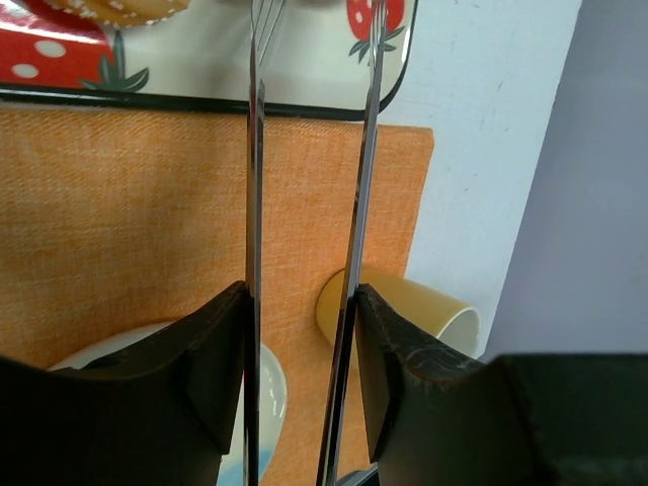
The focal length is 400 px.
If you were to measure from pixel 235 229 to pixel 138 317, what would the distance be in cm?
7.1

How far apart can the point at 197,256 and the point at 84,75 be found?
0.101 metres

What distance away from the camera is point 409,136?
29.4 centimetres

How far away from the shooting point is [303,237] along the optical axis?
27.4 centimetres

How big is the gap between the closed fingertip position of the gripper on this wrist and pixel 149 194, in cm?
9.3

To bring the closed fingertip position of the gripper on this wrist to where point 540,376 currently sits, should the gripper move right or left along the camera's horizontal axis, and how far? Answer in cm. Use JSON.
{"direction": "right", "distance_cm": 2.4}

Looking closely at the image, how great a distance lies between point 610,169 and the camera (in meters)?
0.521

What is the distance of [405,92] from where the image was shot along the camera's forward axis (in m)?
0.307

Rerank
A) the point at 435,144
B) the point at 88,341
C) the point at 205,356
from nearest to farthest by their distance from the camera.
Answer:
1. the point at 205,356
2. the point at 88,341
3. the point at 435,144

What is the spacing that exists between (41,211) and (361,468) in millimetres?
409

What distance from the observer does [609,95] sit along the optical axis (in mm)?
504

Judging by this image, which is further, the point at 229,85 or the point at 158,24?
the point at 229,85

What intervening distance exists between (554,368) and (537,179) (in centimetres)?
63.0

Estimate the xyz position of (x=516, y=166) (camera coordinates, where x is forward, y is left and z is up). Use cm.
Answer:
(49.7, -25.2, 10.1)

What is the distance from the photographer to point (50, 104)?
0.492 feet

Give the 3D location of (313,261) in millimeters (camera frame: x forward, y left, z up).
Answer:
(290, 2, -11)

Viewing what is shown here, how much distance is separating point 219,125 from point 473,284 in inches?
16.92

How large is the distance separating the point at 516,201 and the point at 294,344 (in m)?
0.393

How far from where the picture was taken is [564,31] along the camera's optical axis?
18.26 inches

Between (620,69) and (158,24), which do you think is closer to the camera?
(158,24)

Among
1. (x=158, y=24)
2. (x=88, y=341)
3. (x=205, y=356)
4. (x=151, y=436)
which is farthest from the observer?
(x=88, y=341)

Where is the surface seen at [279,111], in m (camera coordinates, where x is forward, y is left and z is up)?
(0.220, 0.020, 0.075)

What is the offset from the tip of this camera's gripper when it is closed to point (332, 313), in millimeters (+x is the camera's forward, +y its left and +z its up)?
(151, -18, -33)

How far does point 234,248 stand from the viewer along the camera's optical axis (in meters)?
0.237

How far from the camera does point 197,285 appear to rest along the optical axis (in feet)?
0.747

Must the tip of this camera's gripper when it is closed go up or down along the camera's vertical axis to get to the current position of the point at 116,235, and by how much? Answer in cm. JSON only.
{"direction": "up", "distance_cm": 2.2}

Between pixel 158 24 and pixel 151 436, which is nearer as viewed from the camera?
pixel 151 436
